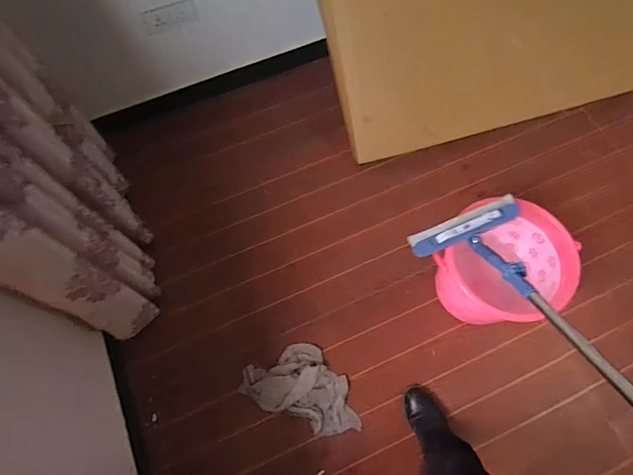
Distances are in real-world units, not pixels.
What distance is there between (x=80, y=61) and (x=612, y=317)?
6.241ft

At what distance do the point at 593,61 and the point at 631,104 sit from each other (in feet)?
0.719

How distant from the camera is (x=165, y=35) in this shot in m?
1.479

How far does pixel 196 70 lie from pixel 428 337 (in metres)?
1.276

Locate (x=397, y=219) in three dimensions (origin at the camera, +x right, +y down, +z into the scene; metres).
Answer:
(0.281, -0.061, 1.446)

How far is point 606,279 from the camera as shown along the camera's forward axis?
1409 millimetres

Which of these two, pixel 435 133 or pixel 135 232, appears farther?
pixel 435 133

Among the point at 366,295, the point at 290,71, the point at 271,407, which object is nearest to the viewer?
the point at 271,407

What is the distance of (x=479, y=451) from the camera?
3.833 ft

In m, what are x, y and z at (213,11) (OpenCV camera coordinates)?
(-0.376, -0.828, 1.530)

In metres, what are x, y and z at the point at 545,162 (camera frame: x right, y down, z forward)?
(0.845, -0.276, 1.541)

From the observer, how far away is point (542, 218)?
1.066 m

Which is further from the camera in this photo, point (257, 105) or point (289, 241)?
point (257, 105)

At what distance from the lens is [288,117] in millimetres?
1907

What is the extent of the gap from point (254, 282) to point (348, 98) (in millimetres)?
689

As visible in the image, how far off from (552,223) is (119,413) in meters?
1.229

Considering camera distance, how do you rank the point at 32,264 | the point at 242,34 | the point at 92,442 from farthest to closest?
1. the point at 242,34
2. the point at 92,442
3. the point at 32,264

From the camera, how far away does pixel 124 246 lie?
1.107 metres

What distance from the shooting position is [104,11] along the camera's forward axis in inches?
52.01

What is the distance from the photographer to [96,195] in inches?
40.16

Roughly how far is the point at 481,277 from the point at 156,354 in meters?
1.022

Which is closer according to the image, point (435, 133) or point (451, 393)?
point (451, 393)

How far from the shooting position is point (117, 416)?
110.0 centimetres
